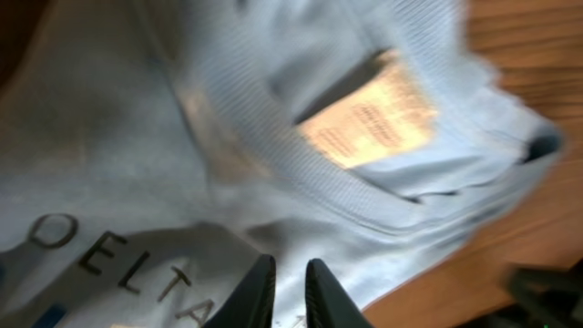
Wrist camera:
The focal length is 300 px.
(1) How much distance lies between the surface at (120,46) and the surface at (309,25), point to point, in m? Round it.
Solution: 0.06 m
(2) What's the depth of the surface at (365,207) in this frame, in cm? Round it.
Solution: 17 cm
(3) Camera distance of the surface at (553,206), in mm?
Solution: 271 mm
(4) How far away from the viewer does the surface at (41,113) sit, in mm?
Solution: 93 mm
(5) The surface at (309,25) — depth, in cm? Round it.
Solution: 11 cm
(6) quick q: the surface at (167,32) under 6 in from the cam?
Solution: yes
